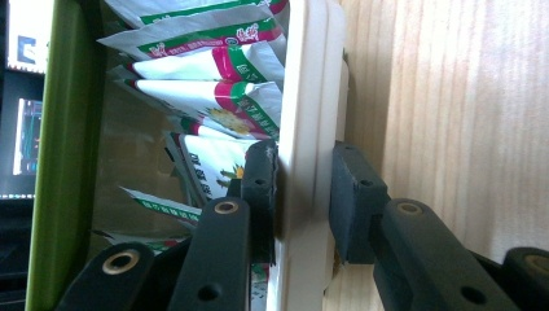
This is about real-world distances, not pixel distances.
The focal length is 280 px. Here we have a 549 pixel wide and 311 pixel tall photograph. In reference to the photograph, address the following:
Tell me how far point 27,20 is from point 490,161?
1.475m

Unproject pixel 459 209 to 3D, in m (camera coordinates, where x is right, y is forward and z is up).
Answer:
(0.067, 0.101, -0.019)

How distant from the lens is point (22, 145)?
1250 millimetres

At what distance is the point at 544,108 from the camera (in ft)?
0.271

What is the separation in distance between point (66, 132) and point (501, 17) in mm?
159

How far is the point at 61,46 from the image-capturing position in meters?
0.099

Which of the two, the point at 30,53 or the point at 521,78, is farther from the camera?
the point at 30,53

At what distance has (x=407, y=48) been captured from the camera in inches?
4.88

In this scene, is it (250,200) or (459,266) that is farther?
(250,200)

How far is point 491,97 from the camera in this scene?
94mm

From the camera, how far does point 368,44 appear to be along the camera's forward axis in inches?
5.68

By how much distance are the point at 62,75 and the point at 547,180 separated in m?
0.162

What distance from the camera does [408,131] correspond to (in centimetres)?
12.1

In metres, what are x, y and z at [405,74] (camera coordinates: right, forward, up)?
(0.058, 0.124, 0.036)

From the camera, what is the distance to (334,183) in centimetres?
9.3

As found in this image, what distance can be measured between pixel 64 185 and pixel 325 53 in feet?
0.357

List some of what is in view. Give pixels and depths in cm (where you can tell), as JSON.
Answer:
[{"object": "packets", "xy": [214, 103]}, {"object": "box", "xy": [310, 97], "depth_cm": 8.9}]

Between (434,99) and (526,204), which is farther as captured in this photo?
(434,99)
